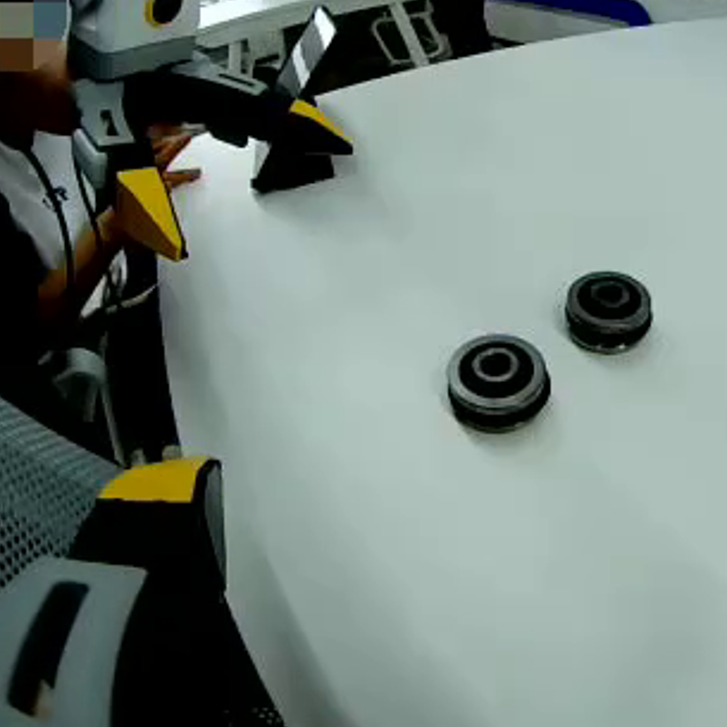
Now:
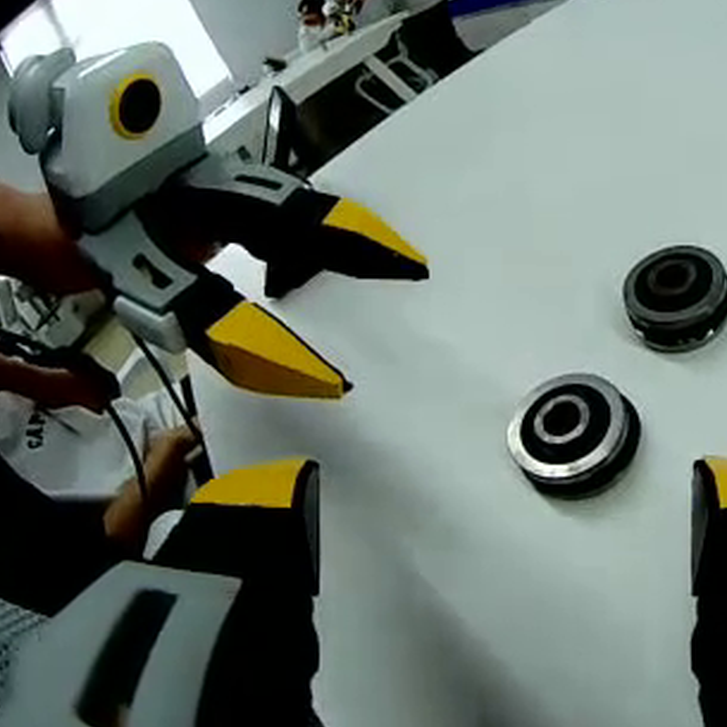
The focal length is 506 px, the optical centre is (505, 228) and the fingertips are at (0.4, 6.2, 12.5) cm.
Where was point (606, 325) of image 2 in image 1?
[544, 311]
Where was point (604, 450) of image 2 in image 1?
[519, 399]
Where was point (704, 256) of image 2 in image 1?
[638, 288]
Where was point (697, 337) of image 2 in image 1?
[613, 345]
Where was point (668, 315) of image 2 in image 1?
[598, 320]
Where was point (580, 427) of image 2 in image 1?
[508, 375]
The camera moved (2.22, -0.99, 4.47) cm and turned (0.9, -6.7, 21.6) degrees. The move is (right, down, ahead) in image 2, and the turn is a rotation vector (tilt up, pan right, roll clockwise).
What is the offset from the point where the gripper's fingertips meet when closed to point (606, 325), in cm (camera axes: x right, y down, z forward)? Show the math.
Match in image 1: (544, 311)
Lens distortion: small
With the camera's turn undone = (544, 311) rotated by (-0.9, 6.7, -21.6) degrees = (633, 289)
Parallax in y = 289 − 325 = -36 px
Pixels from centre = 289 − 228 = 61 px
Depth = (focal length × move down − pixels from centre × move ahead) / parallax = (506 × (-0.99) − 61 × 4.47) / (-36) = (-500.94 − 272.67) / (-36) = -773.61 / (-36) = 21.5 cm
Right of the camera = (x − centre x) × depth / focal length = (606 − 505) × 21.5 / 506 = 4.3 cm
Down from the camera = (y − centre y) × depth / focal length = (325 − 228) × 21.5 / 506 = 4.1 cm
From the fingertips = (right, down, depth) − fingertips = (4.3, 4.1, 21.5) − (0.4, 6.2, 12.5) = (3.9, -2.1, 9.0) cm
Between the fingers? no
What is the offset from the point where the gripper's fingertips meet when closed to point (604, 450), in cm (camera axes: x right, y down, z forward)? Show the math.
Match in image 1: (519, 399)
Lens distortion: too large to triangulate
Depth ≈ 14.2 cm
Right of the camera ≈ 3.0 cm
Down from the camera ≈ 6.8 cm
From the fingertips = (right, down, depth) − fingertips = (3.0, 6.8, 14.2) − (0.4, 6.2, 12.5) = (2.6, 0.6, 1.7) cm
Between the fingers? no
